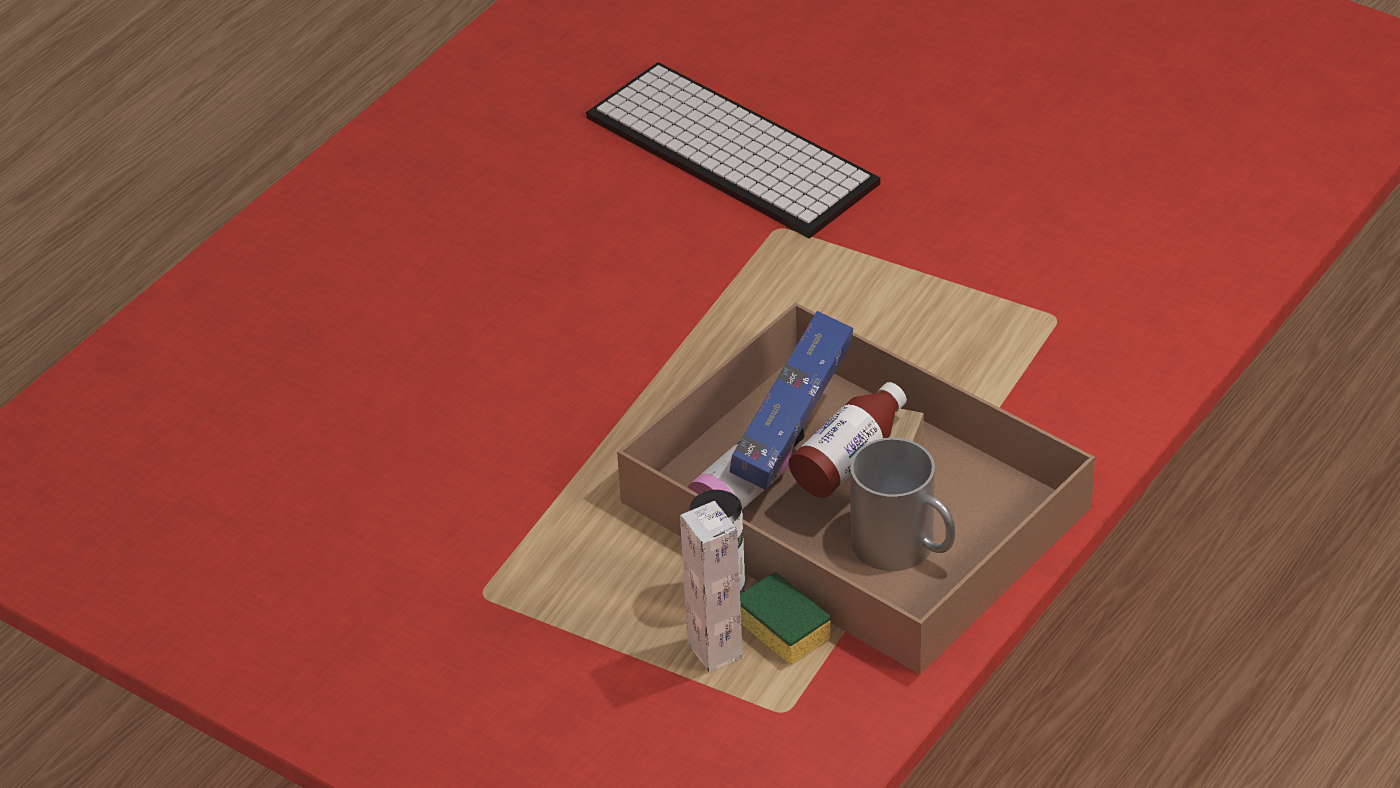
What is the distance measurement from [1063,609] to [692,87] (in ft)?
2.942

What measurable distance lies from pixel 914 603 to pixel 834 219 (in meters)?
0.622

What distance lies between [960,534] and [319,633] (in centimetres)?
67.6

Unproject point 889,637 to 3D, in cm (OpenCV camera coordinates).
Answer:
(19.1, 24.5, 318.7)

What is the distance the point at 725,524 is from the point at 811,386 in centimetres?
29.5

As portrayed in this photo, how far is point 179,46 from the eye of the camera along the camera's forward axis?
17.134ft

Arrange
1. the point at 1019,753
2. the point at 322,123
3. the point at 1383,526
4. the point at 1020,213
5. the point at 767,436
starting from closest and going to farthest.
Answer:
the point at 767,436 → the point at 1020,213 → the point at 1019,753 → the point at 1383,526 → the point at 322,123

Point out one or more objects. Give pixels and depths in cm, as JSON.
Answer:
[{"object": "keyboard", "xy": [734, 149], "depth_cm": 378.9}]

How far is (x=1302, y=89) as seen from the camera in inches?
152.01

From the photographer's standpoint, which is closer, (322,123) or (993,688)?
(993,688)

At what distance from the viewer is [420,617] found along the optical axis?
10.731 feet

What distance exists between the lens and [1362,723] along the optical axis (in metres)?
4.062

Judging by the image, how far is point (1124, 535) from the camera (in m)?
4.323

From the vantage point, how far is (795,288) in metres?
3.626

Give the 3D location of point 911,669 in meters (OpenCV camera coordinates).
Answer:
(0.213, 0.278, 3.192)

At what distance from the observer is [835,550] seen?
130.48 inches

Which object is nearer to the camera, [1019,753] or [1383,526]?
[1019,753]

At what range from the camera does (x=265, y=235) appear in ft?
12.240
